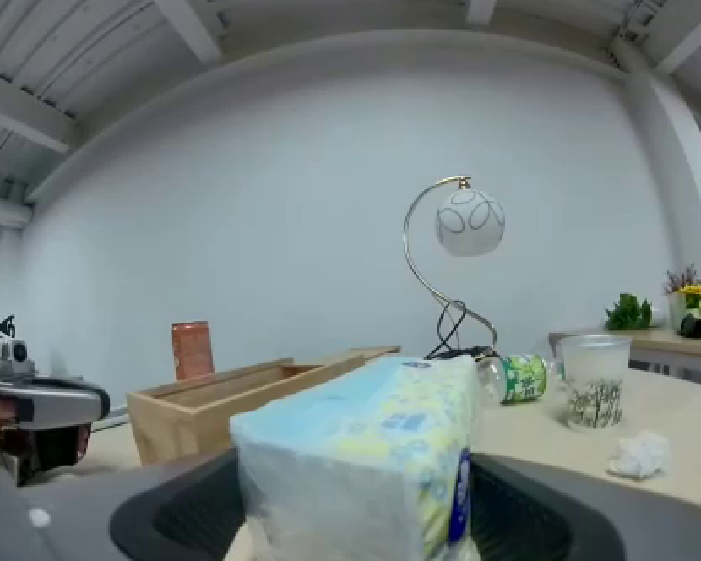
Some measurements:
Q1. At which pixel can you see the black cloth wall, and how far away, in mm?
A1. I can't find the black cloth wall in this picture.

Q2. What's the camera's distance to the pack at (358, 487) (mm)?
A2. I'd estimate 50mm.

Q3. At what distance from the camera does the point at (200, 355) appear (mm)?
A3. 338mm, roughly.

